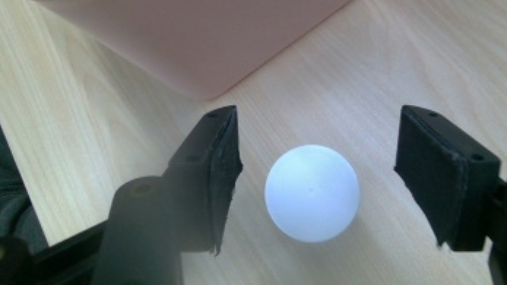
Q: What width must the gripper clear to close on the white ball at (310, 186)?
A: 4.0 cm
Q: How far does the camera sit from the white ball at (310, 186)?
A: 13.4 cm
